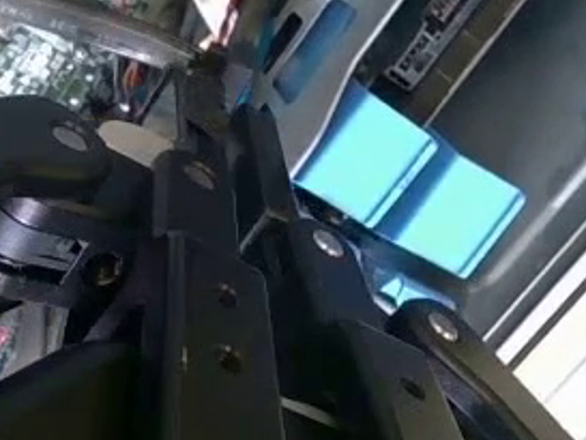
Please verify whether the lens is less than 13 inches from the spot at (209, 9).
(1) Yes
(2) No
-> (1)
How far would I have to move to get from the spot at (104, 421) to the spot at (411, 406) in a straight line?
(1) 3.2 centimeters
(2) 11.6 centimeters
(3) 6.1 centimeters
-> (1)
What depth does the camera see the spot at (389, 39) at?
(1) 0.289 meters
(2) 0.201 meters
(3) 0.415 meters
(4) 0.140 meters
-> (2)
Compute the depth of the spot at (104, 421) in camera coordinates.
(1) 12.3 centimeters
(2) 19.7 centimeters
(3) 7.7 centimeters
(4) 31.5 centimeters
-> (3)
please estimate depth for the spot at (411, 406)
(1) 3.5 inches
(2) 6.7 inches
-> (1)
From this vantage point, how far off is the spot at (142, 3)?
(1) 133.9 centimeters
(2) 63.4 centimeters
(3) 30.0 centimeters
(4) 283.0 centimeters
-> (3)
